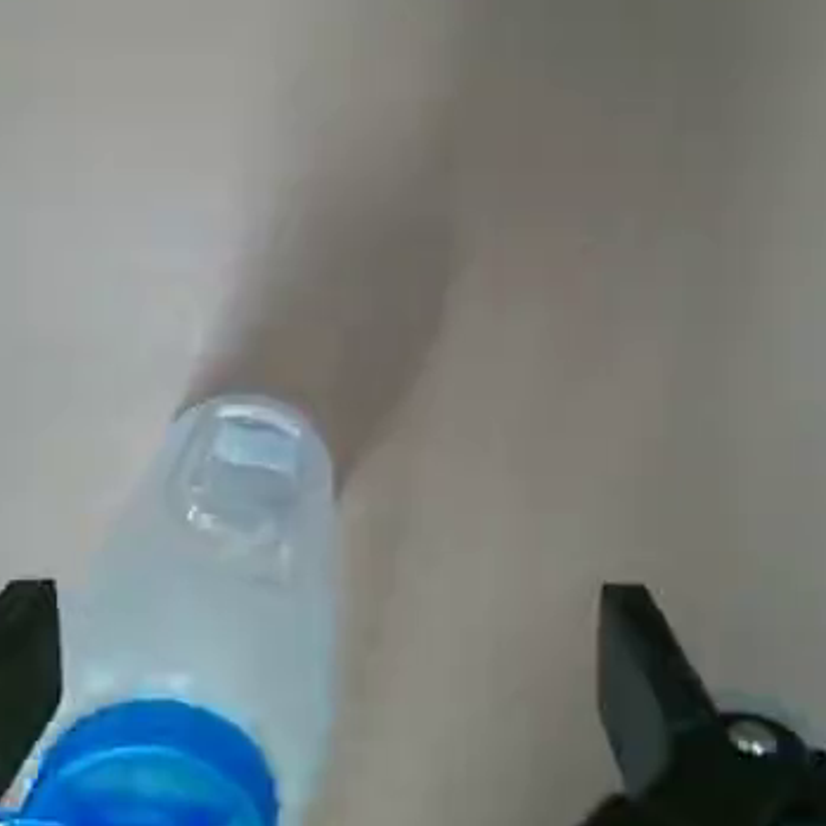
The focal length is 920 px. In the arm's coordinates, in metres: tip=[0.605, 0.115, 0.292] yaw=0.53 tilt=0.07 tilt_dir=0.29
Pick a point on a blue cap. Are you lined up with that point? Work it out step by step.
Blue cap: at (150, 777)
Going straight down, the gripper lands at: (333, 318)
Gap right in the picture ≈ -0.046 m
Gap up in the picture ≈ -0.072 m
Picture right, in the arm's axes = (cos(yaw), sin(yaw)) = (cos(0.53), sin(0.53)) = (0.863, 0.506)
Picture up, in the arm's axes = (-sin(yaw), cos(yaw)) = (-0.506, 0.863)
Move = gap right * picture right + gap up * picture up = -0.046 * (0.863, 0.506) + (-0.072) * (-0.506, 0.863) = (-0.003, -0.085) m
Goal = tip + move = (0.605, 0.115) + (-0.003, -0.085) = (0.602, 0.030) m
Length of the move = sqrt((-0.003)^2 + (-0.085)^2) = 0.085 m
Lined up (within 0.02 m)? 0.085 >= 0.02, so no
